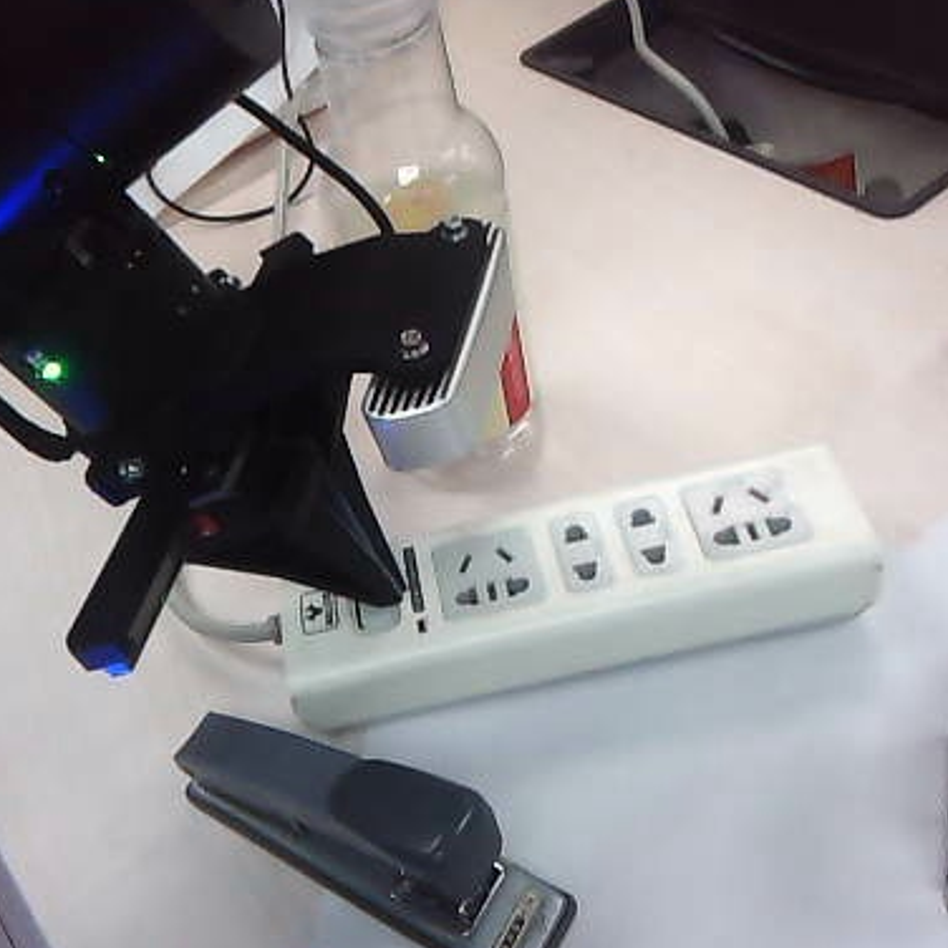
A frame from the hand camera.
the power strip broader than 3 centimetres yes
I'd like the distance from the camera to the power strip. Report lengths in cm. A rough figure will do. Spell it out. thirty-seven centimetres
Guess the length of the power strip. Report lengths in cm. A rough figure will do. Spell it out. nineteen centimetres
